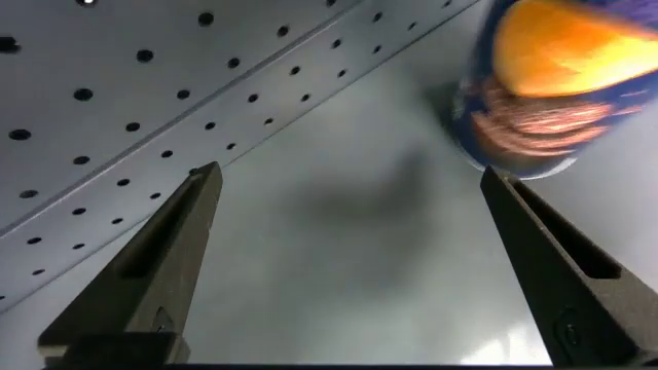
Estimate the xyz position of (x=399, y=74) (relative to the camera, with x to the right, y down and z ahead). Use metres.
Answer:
(0.044, -0.071, 0.206)

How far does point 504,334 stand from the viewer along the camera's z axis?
15.6 cm

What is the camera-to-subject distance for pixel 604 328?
0.229 feet

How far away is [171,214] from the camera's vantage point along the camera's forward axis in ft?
0.323

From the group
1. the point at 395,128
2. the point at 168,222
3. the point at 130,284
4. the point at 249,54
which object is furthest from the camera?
the point at 395,128

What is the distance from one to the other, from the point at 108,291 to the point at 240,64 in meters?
0.113

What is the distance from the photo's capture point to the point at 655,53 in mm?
94

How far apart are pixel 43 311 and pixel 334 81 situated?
0.224 m

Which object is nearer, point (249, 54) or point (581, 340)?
point (581, 340)

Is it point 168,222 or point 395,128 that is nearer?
point 168,222

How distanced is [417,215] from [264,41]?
0.115m

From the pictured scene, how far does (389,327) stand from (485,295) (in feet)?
0.162

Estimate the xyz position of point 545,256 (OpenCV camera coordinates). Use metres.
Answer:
(0.058, 0.018, 0.089)

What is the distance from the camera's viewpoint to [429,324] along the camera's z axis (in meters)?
0.163

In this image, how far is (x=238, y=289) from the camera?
0.612ft

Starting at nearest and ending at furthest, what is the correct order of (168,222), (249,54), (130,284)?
(130,284)
(168,222)
(249,54)

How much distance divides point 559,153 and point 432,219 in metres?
0.065

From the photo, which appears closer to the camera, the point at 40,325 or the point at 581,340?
the point at 581,340

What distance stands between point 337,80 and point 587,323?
0.166 m

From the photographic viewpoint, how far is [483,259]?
6.61 inches

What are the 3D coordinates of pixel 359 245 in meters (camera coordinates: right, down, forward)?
(0.017, 0.030, 0.182)

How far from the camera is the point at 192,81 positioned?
14.6cm

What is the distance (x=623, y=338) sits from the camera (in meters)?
0.065
